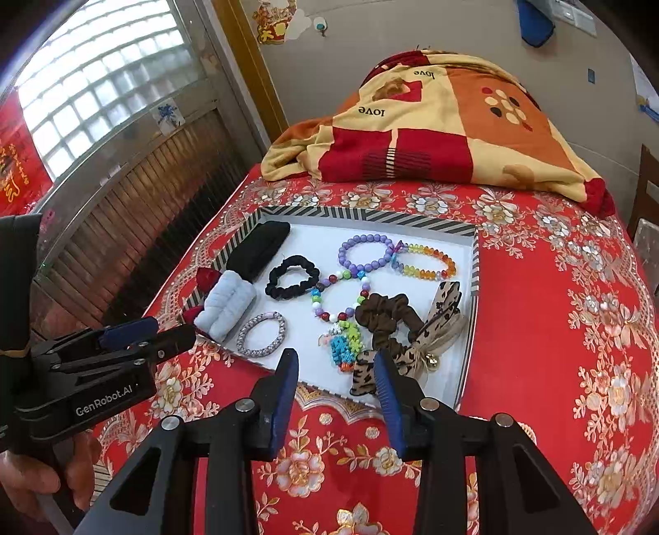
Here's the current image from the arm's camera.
> Depth of the black scrunchie from the viewer? Answer in cm.
29.8 centimeters
> Confirm or deny: the black scrunchie is wider than 5 centimeters.
Yes
